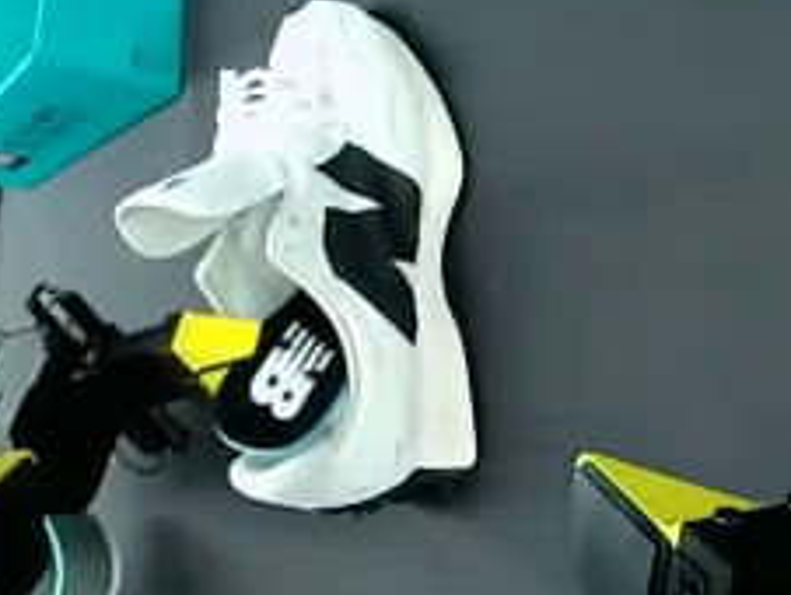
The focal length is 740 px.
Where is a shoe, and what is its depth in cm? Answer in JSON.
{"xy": [365, 260], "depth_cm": 35.1}
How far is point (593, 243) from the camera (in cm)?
33.0
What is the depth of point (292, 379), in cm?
34.5
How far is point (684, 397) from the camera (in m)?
0.285
